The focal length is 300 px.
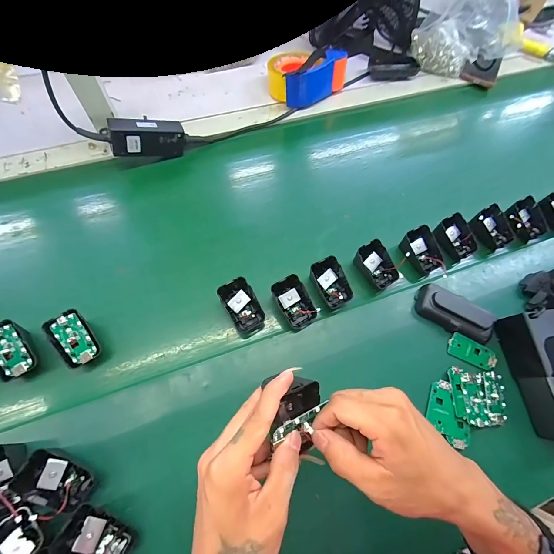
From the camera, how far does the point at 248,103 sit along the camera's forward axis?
2.140 feet

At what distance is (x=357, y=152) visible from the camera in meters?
0.580

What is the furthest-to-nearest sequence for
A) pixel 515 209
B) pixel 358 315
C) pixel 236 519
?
1. pixel 515 209
2. pixel 358 315
3. pixel 236 519

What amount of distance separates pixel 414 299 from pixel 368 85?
510 millimetres

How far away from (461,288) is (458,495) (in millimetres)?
325

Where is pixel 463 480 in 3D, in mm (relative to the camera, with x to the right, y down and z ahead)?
(135, 148, 210)

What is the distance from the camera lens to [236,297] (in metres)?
0.412

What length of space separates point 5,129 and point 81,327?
47.0 centimetres

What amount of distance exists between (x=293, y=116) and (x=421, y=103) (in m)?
0.327

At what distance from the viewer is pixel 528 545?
0.691 ft

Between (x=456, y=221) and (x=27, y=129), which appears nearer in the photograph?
(x=456, y=221)

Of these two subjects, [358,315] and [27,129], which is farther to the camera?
[27,129]

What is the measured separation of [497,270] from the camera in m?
0.470

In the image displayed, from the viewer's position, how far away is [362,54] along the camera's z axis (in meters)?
0.728

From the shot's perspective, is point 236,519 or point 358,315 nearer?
point 236,519

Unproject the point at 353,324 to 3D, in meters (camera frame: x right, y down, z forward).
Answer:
(0.114, 0.070, 0.437)

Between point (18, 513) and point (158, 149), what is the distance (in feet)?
1.673

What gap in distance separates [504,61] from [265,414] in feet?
3.136

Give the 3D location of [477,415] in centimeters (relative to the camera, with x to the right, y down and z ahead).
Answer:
(25.6, 17.8, 37.1)

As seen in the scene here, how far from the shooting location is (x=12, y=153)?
1.786 feet

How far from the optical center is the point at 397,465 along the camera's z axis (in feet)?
0.659

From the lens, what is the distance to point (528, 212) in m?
0.501

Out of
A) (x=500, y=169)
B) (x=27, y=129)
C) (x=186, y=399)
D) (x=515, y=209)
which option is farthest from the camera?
(x=500, y=169)
